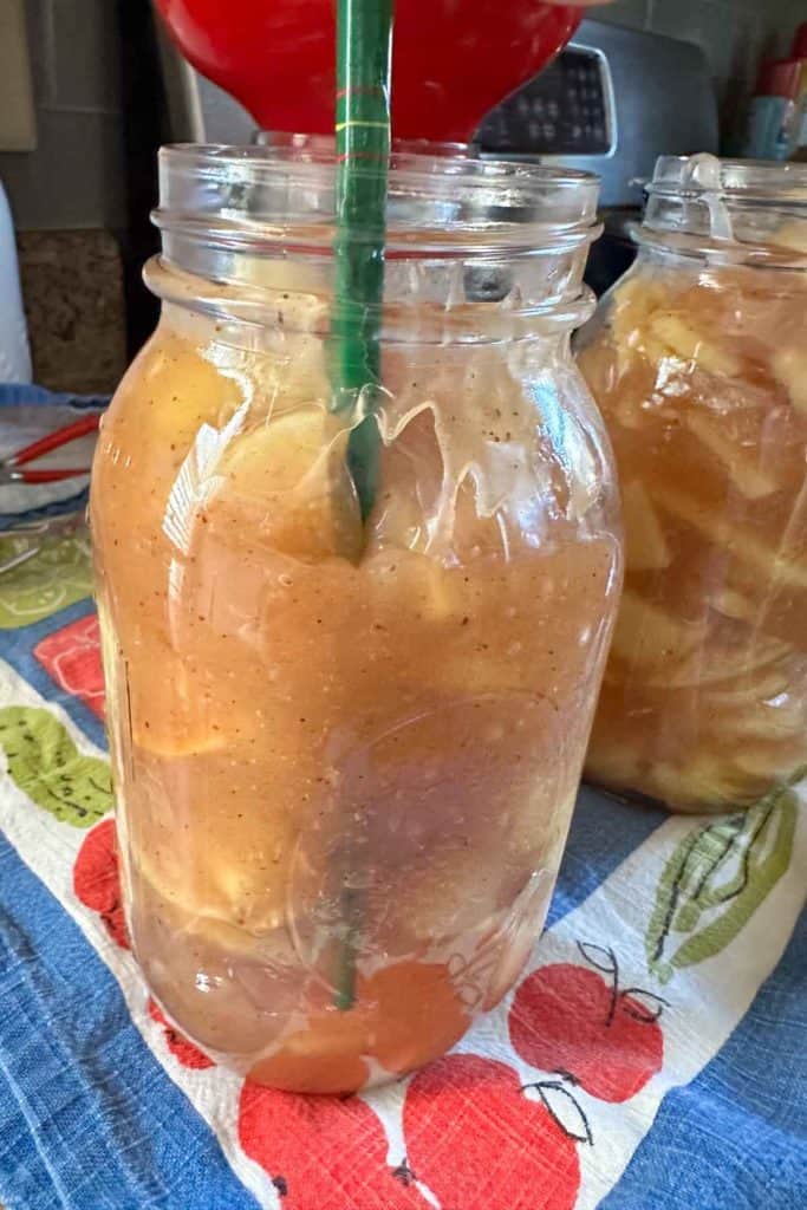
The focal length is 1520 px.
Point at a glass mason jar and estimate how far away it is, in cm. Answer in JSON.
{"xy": [346, 633], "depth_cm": 25.5}
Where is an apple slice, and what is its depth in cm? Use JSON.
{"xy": [294, 485], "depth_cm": 25.4}
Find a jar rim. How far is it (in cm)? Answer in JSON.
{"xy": [417, 199], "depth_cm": 24.7}
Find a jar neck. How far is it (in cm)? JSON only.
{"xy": [397, 313], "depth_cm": 25.2}
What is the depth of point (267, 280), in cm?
25.4
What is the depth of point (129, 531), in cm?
26.9
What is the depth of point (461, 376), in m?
0.263
